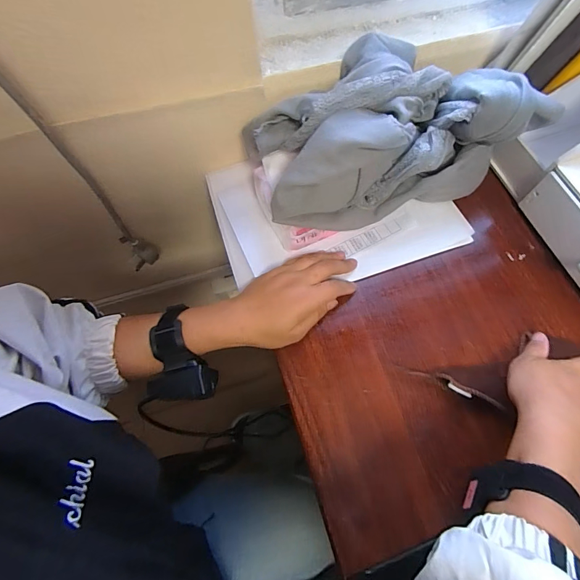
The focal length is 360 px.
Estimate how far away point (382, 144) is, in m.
0.352
